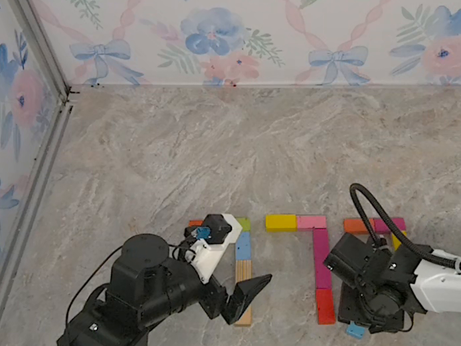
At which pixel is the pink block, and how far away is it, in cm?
(305, 222), 99.4 cm
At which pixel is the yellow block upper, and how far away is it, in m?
(273, 223), 0.994 m
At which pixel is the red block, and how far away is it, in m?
(324, 298), 0.896 m
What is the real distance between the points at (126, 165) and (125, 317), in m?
0.538
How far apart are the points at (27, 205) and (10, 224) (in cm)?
5.1
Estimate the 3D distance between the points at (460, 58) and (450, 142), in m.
0.224
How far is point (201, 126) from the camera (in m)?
1.163
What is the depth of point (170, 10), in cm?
110.7
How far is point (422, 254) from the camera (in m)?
0.618
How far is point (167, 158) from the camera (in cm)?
110.3
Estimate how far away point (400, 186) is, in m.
1.063
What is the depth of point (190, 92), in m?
1.227
